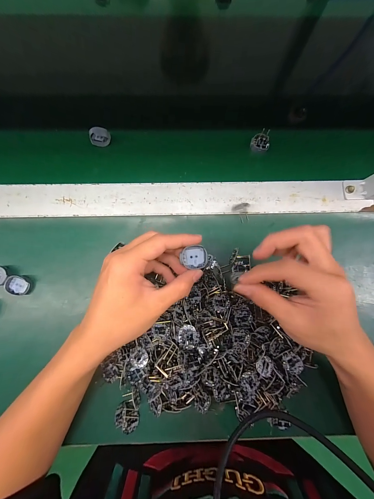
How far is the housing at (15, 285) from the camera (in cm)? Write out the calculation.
Opposite edges: (3, 285), (31, 285)
Physical size ≈ 3.7 cm
Apparent size = 31 − 3 = 28 px
Focal length ≈ 220 px
Depth = focal length × physical size / apparent size = 220 × 3.7 / 28 = 29.1 cm
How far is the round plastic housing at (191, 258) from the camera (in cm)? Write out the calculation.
Opposite edges: (179, 257), (207, 257)
Physical size ≈ 2.9 cm
Apparent size = 207 − 179 = 28 px
Depth = focal length × physical size / apparent size = 220 × 2.9 / 28 = 22.8 cm
